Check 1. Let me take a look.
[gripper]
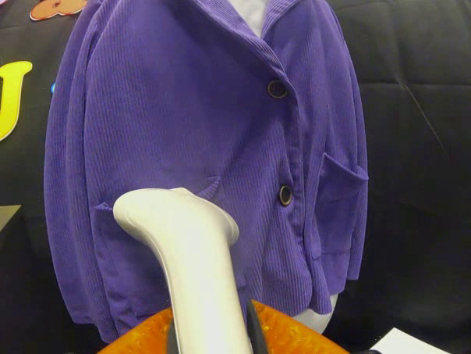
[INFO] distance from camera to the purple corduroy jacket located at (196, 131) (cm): 23.1
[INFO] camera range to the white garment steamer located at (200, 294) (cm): 10.7
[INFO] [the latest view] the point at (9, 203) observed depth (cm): 54.4
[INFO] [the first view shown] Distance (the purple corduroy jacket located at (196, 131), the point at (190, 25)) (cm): 12.8
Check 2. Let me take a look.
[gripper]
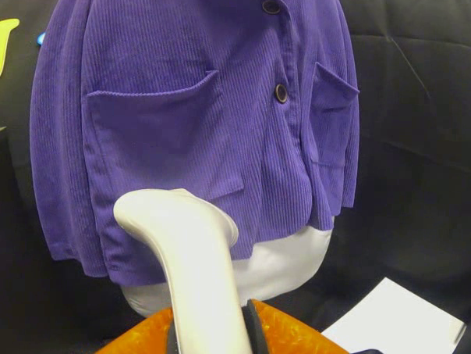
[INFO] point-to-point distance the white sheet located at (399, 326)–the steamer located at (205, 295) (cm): 58.4
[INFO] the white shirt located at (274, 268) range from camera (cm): 31.4
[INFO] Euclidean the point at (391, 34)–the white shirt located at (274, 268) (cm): 80.0
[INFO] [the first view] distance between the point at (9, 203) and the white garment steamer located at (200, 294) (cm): 79.3
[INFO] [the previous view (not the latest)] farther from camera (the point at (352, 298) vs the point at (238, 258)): point at (352, 298)
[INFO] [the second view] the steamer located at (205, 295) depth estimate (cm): 10.6
